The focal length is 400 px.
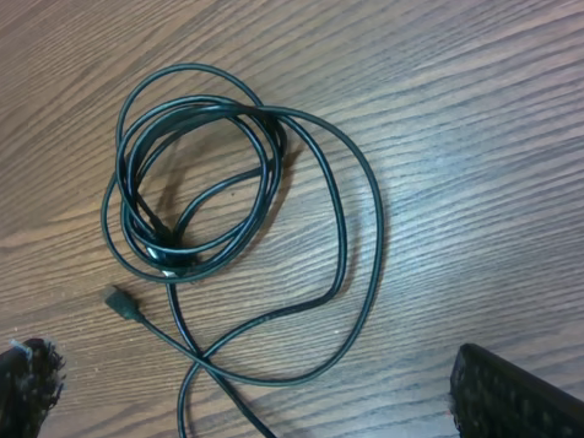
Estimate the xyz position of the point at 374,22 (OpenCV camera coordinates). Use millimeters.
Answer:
(52, -126, 258)

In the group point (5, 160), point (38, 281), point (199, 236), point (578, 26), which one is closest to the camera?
point (578, 26)

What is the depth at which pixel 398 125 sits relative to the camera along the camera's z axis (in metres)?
0.25

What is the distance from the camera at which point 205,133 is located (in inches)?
11.42

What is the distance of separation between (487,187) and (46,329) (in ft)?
1.15

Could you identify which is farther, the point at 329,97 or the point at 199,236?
the point at 199,236

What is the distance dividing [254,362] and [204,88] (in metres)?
0.20

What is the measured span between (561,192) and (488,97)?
64 millimetres

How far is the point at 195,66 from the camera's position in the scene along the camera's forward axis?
0.29 meters

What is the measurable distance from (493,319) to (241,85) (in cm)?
21.1

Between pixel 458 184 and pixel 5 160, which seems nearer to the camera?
pixel 458 184

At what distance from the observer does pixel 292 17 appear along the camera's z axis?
27.7 centimetres

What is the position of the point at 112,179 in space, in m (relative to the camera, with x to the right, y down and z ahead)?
(-0.135, -0.030, 0.289)

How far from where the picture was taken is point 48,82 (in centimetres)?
34.8

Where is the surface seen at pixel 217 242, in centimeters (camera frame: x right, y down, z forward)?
(-4.8, 1.5, 25.2)

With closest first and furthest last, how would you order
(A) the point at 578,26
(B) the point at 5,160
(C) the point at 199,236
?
1. (A) the point at 578,26
2. (C) the point at 199,236
3. (B) the point at 5,160

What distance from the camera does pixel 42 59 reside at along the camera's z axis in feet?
1.16

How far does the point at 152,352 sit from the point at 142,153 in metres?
0.15

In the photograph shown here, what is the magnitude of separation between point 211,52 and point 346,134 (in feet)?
0.41

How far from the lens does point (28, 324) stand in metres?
0.33

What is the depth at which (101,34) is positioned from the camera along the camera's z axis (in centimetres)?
33.3

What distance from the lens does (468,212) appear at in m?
0.23
